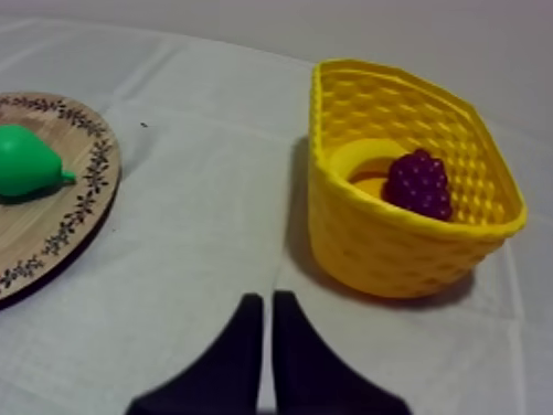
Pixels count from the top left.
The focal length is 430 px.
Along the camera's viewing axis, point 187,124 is 45.0 cm out.
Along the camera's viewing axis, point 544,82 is 55.2 cm out.
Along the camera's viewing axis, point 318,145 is 28.1 cm out.
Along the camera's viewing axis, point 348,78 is 40.5 cm out.
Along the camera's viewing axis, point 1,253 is 28.5 cm out.
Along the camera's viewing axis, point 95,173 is 35.8 cm out.
